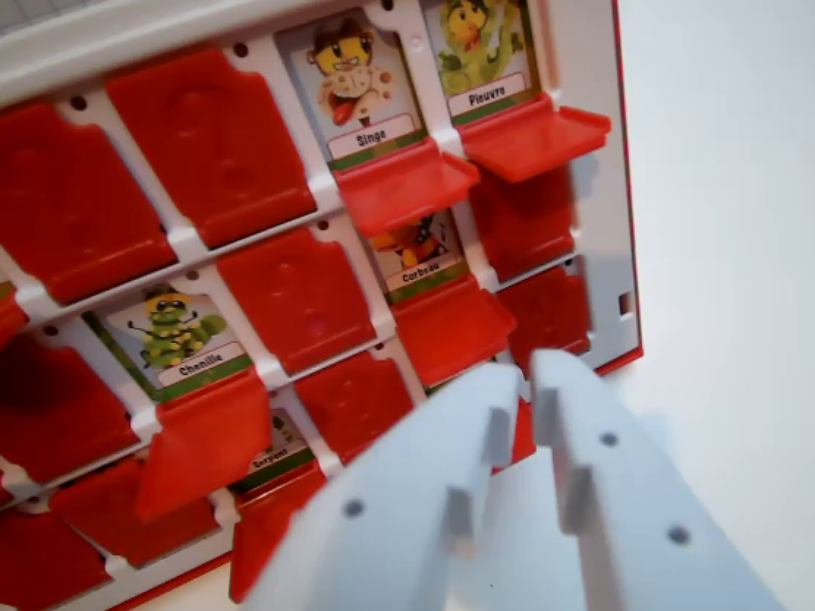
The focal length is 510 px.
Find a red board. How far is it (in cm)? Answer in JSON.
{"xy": [203, 119], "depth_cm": 10.0}
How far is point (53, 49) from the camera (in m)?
0.088
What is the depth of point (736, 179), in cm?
21.4
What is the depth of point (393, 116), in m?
0.120
